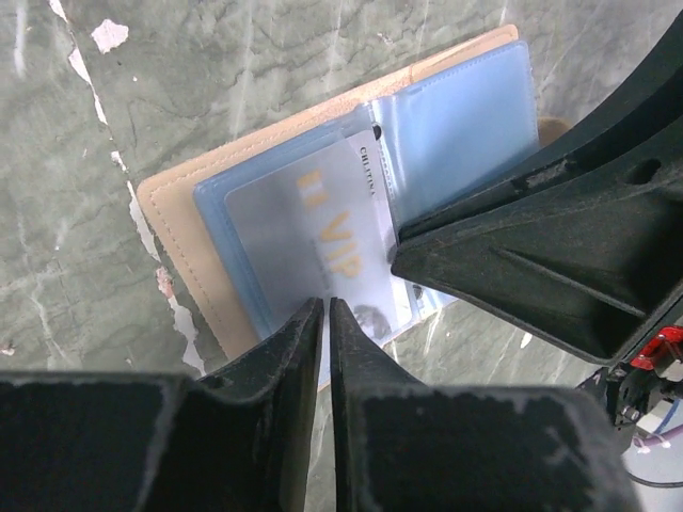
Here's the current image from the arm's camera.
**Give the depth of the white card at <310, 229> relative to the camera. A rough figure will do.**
14 centimeters

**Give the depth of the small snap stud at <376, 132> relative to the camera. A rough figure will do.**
15 centimeters

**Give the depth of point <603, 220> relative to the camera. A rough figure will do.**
12 centimeters

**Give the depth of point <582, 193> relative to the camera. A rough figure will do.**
12 centimeters

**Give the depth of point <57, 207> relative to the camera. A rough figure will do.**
11 centimeters

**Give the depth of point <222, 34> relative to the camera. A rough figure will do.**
12 centimeters

